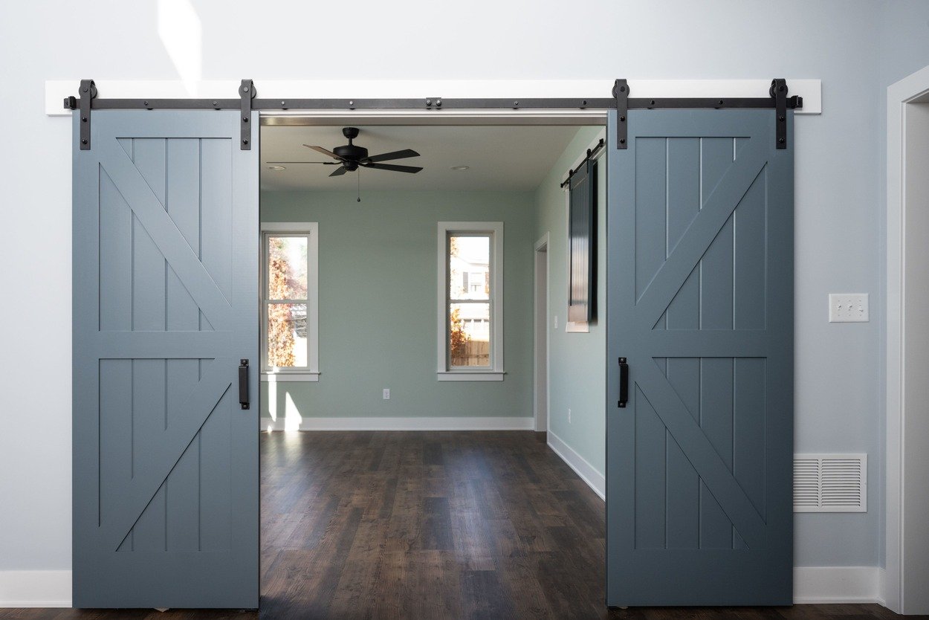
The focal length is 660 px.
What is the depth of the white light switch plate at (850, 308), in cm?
274.8
